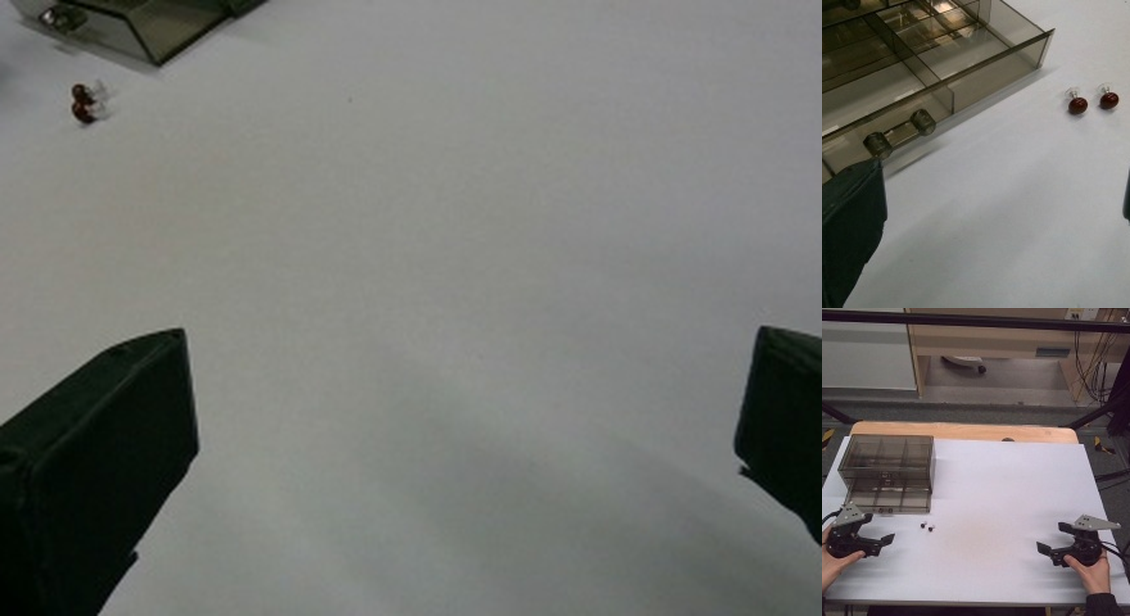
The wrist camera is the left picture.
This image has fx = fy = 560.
[INFO] camera-to-pixel (x=28, y=330) distance: 197 mm.
[INFO] depth to pixel (x=702, y=316): 141 mm.
[INFO] nearest pick (the studs located at (x=83, y=104), pixel (x=229, y=322)): Pixel (x=229, y=322).
